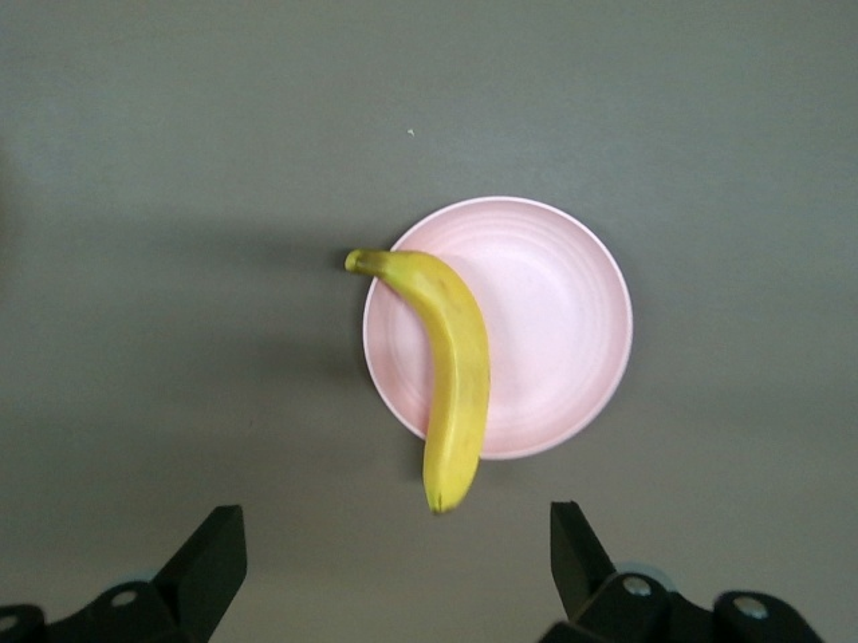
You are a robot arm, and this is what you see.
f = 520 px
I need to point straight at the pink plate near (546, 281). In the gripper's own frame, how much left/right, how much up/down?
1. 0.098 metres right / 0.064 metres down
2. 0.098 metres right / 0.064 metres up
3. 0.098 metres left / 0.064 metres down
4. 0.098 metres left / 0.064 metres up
2
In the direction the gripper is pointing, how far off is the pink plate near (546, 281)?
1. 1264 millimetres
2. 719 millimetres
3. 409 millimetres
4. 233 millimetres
4
